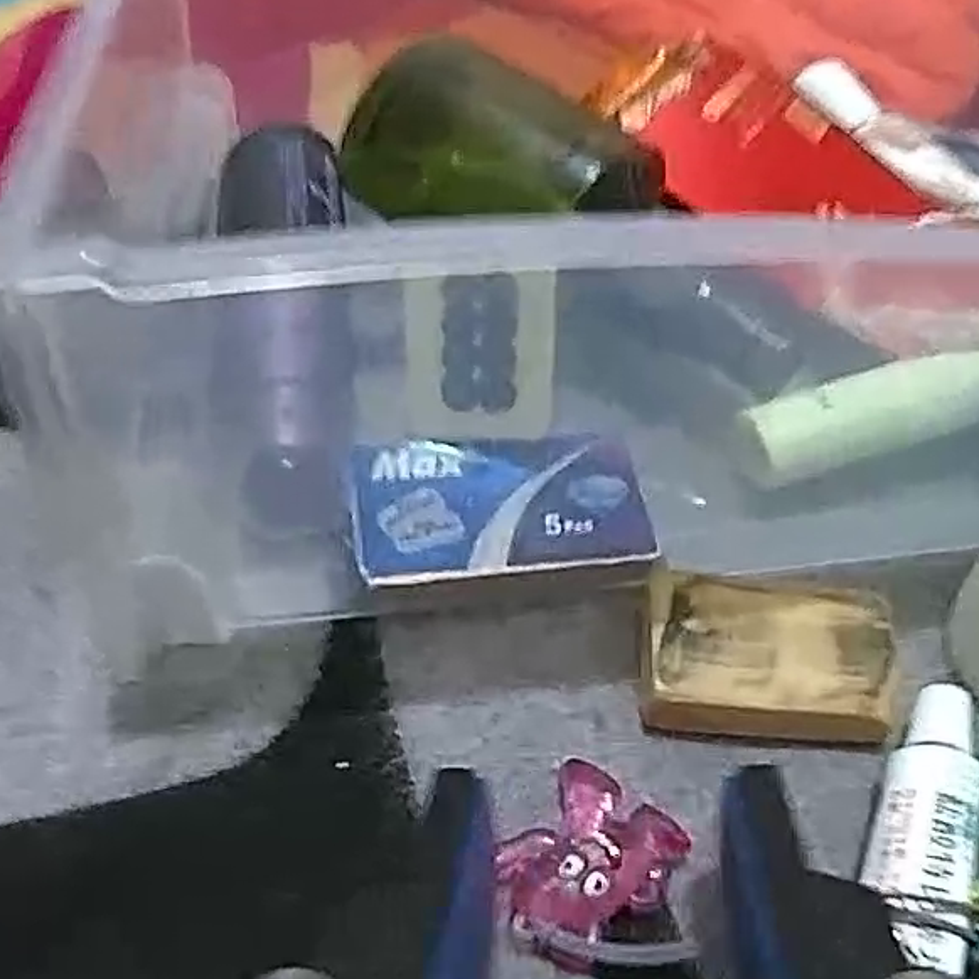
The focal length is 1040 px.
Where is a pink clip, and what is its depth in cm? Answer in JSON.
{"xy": [592, 855], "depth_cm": 13.6}
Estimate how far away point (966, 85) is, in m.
0.276
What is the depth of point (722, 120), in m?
0.211
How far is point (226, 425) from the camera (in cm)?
11.4
